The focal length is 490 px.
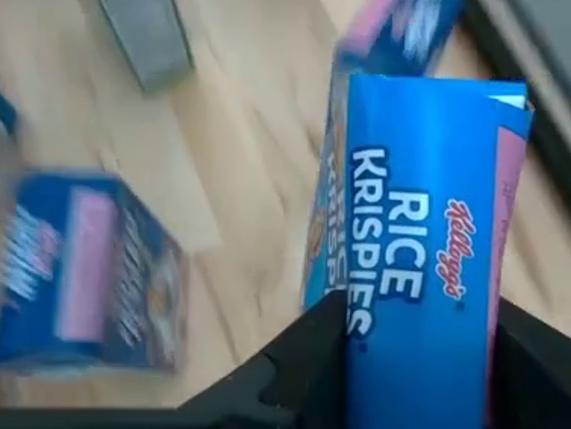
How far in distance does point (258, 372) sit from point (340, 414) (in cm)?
2.8

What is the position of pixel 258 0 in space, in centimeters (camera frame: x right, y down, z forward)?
(-1.9, -16.4, 38.9)

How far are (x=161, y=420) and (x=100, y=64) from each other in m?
0.374

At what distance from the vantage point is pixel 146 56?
328 millimetres

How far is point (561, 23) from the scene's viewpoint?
4.902 feet

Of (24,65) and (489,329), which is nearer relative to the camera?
(489,329)

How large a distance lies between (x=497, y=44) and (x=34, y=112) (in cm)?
33.2

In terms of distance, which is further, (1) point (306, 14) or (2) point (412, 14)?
(1) point (306, 14)

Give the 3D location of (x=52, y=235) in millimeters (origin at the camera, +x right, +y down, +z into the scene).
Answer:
(-82, 8, 190)

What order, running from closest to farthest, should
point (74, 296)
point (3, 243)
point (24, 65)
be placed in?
point (74, 296) → point (3, 243) → point (24, 65)

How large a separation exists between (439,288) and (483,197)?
0.76 inches

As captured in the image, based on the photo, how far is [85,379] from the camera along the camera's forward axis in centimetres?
29.6

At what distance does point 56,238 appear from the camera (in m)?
0.190

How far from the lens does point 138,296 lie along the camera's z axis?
0.736 ft

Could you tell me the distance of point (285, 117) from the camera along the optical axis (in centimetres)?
35.3

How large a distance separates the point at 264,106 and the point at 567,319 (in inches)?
9.93

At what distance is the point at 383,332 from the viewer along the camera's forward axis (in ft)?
0.275

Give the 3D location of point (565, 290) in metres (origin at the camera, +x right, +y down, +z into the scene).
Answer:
(0.187, 0.051, 0.303)

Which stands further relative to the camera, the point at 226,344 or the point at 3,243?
the point at 3,243

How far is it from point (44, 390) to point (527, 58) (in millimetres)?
389

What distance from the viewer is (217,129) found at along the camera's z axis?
351 mm

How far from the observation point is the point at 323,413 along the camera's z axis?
74 millimetres

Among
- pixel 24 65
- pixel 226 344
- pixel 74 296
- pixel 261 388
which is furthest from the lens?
pixel 24 65
